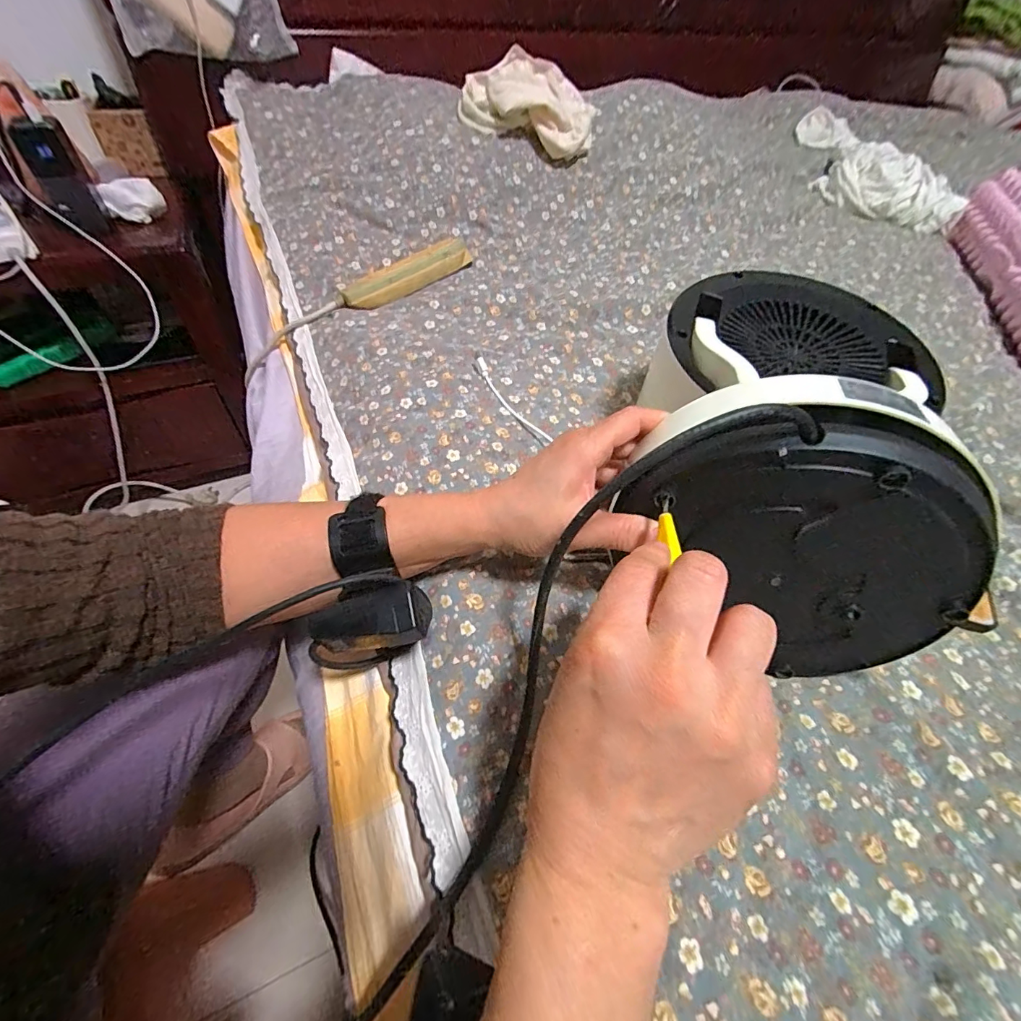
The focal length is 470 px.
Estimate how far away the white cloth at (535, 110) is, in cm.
68.8
